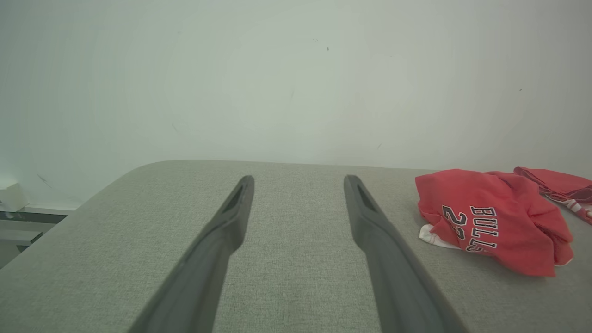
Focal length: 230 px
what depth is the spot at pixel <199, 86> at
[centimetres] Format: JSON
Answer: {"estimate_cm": 56.7}
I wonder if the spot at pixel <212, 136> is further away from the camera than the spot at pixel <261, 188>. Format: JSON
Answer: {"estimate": true}
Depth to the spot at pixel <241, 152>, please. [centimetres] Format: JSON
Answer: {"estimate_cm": 64.4}
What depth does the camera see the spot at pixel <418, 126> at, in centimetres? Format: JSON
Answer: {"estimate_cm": 63.3}
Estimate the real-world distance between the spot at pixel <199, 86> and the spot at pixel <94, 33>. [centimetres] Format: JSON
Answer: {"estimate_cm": 27.4}
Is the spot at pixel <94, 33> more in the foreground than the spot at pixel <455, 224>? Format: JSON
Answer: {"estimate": false}
